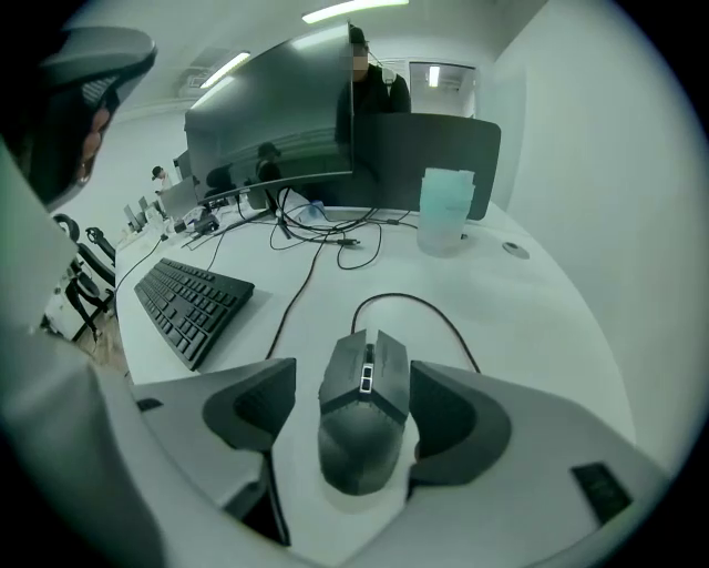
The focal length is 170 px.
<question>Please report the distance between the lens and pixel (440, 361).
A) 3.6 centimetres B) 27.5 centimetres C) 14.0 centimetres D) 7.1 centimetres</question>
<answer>C</answer>
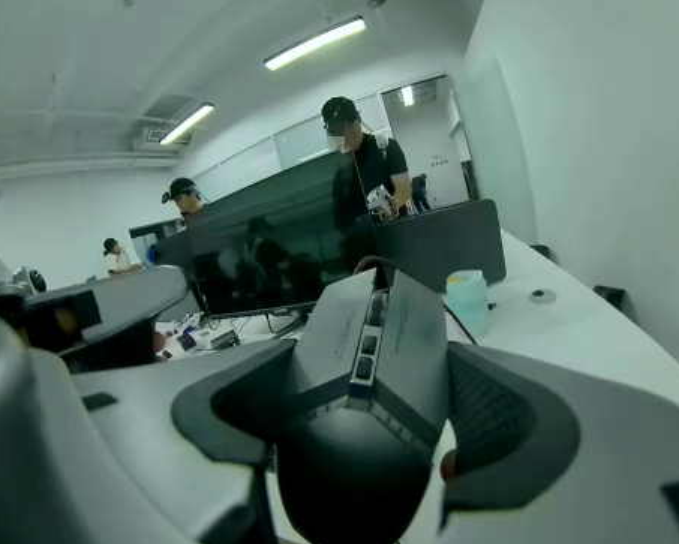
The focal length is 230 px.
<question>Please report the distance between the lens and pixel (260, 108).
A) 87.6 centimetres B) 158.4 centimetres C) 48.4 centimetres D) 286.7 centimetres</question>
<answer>D</answer>
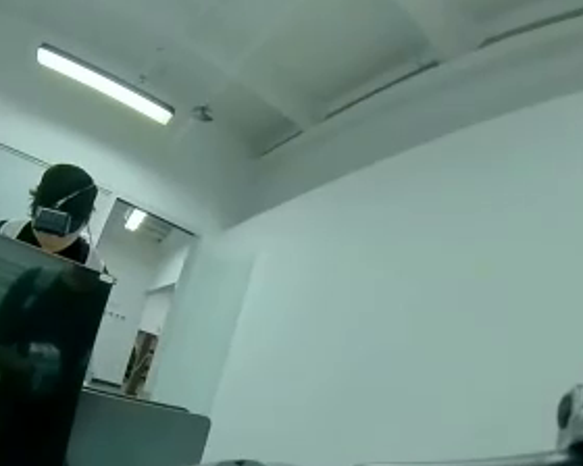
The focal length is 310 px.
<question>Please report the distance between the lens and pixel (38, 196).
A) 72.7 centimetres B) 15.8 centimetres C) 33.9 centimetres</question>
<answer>A</answer>
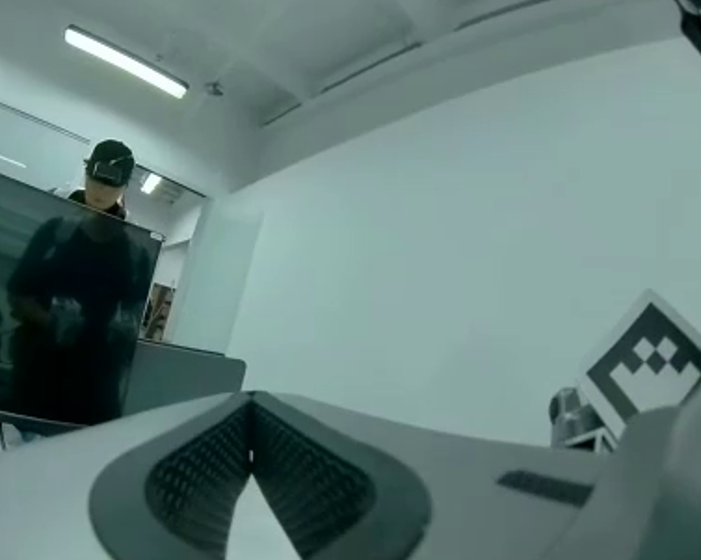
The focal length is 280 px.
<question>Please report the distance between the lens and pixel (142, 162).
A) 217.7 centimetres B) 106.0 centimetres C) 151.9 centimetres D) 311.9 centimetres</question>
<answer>A</answer>
